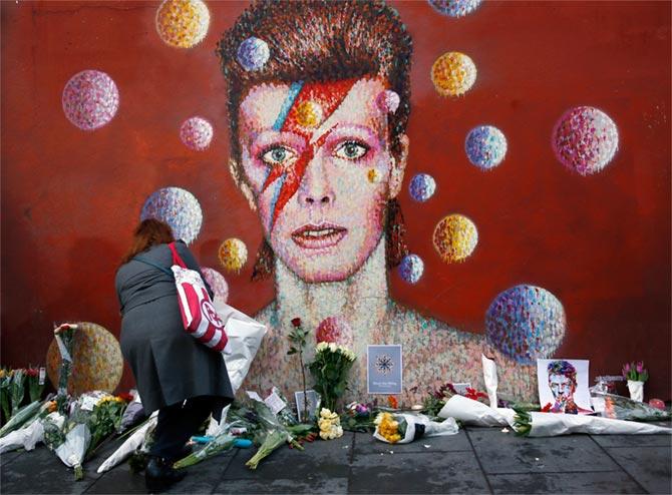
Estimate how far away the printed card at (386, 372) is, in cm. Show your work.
Edge pixels: (384, 344), (384, 395)
Real size: about 39.8 cm
Apparent size = 395 - 344 = 51 px
Focal length: about 670 px
Distance from the camera = focal length * real size / apparent size = 670 * 39.8 / 51 = 522.9 cm
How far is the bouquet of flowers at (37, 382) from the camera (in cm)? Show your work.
Edge pixels: (36, 368), (37, 400)
Real size: about 25.7 cm
Apparent size = sqrt((37 - 36)^2 + (400 - 368)^2) = 32 px
Distance from the camera = focal length * real size / apparent size = 670 * 25.7 / 32 = 538.1 cm
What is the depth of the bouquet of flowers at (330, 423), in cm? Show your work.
Edge pixels: (326, 408), (326, 440)
Real size: about 22.6 cm
Apparent size = 440 - 408 = 32 px
Distance from the camera = focal length * real size / apparent size = 670 * 22.6 / 32 = 473.2 cm
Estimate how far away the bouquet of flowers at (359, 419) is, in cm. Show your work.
Edge pixels: (341, 414), (376, 414)
Real size: about 26.3 cm
Apparent size = 376 - 341 = 35 px
Distance from the camera = focal length * real size / apparent size = 670 * 26.3 / 35 = 503.5 cm
